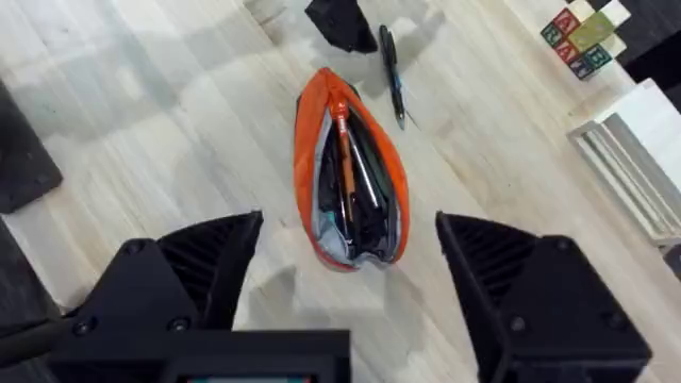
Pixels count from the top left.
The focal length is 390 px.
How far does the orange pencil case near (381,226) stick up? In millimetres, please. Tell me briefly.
Its top is 98 mm up.
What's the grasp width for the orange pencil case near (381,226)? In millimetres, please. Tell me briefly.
Roughly 111 mm.
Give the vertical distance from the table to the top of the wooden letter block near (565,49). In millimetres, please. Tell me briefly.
Its top is 21 mm up.
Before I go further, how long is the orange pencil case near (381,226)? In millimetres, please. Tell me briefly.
About 205 mm.
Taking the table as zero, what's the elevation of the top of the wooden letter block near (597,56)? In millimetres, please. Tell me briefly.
Its top is 53 mm up.
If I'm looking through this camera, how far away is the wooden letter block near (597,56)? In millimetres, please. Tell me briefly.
Estimated at 510 mm.
